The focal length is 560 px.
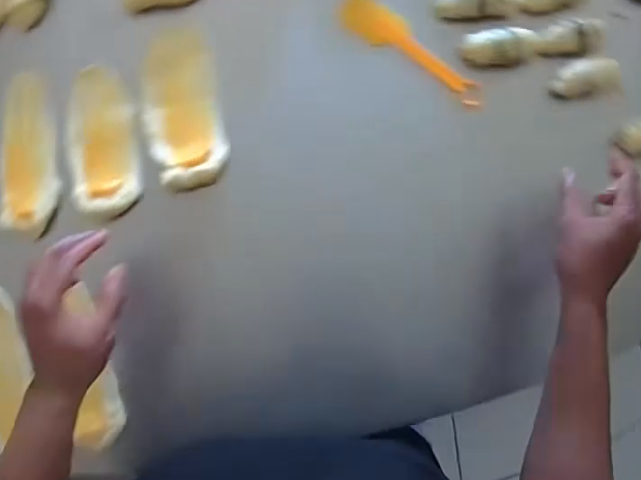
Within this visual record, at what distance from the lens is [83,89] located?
0.59 meters

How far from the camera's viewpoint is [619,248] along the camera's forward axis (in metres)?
0.44

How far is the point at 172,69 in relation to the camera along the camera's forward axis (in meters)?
0.59

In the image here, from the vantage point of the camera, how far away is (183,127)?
0.58 meters

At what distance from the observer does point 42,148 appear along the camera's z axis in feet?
1.88

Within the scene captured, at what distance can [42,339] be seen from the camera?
0.40 m

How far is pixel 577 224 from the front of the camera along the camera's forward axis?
449 millimetres

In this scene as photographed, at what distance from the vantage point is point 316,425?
2.027 feet

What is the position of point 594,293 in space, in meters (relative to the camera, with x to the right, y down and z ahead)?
(0.239, 0.055, 0.441)

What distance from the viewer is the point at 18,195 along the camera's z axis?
1.854 feet
